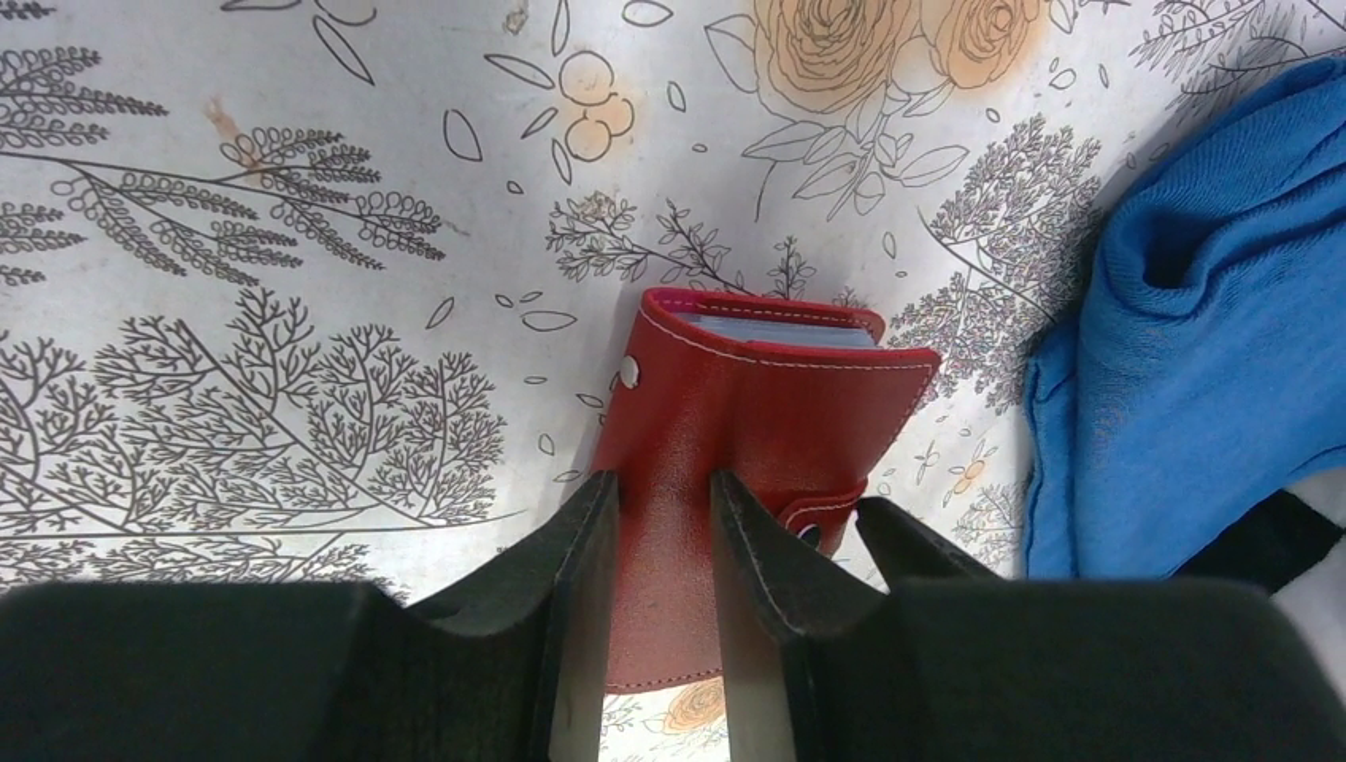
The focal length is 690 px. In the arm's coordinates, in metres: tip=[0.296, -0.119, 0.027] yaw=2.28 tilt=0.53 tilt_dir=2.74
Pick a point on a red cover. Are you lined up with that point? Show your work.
Red cover: at (783, 413)
Going straight down, the gripper lands at: (666, 474)
Error right in the picture ≈ 0.023 m
Error up in the picture ≈ 0.015 m
Picture right, in the arm's axes = (cos(yaw), sin(yaw)) = (cos(2.28), sin(2.28)) = (-0.651, 0.759)
Picture up, in the arm's axes = (-sin(yaw), cos(yaw)) = (-0.759, -0.651)
Move = error right × picture right + error up × picture up = 0.023 × (-0.651, 0.759) + 0.015 × (-0.759, -0.651) = (-0.026, 0.008) m
Goal = tip + move = (0.296, -0.119) + (-0.026, 0.008) = (0.270, -0.111) m
Length of the move = √((-0.026)² + 0.008²) = 0.027 m
Lined up (within 0.02 m)? 0.027 ≥ 0.02, so no
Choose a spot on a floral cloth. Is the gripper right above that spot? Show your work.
Floral cloth: at (353, 199)
Going straight down, the gripper lands at: (666, 474)
Error right in the picture ≈ -0.045 m
Error up in the picture ≈ 0.064 m
Picture right, in the arm's axes = (cos(yaw), sin(yaw)) = (cos(2.28), sin(2.28)) = (-0.651, 0.759)
Picture up, in the arm's axes = (-sin(yaw), cos(yaw)) = (-0.759, -0.651)
Move = error right × picture right + error up × picture up = -0.045 × (-0.651, 0.759) + 0.064 × (-0.759, -0.651) = (-0.019, -0.076) m
Goal = tip + move = (0.296, -0.119) + (-0.019, -0.076) = (0.277, -0.195) m
Length of the move = √((-0.019)² + (-0.076)²) = 0.078 m
Lined up (within 0.02 m)? 0.078 ≥ 0.02, so no
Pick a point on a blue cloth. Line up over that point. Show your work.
Blue cloth: at (1189, 377)
Going straight down, the gripper lands at: (666, 474)
Error right in the picture ≈ 0.180 m
Error up in the picture ≈ -0.023 m (measured in the arm's xy plane; from this camera angle, the point appears above the landing spot)
Picture right, in the arm's axes = (cos(yaw), sin(yaw)) = (cos(2.28), sin(2.28)) = (-0.651, 0.759)
Picture up, in the arm's axes = (-sin(yaw), cos(yaw)) = (-0.759, -0.651)
Move = error right × picture right + error up × picture up = 0.180 × (-0.651, 0.759) + (-0.023) × (-0.759, -0.651) = (-0.100, 0.152) m
Goal = tip + move = (0.296, -0.119) + (-0.100, 0.152) = (0.196, 0.033) m
Length of the move = √((-0.100)² + 0.152²) = 0.182 m
Lined up to begin with (within 0.02 m)? 0.182 ≥ 0.02, so no
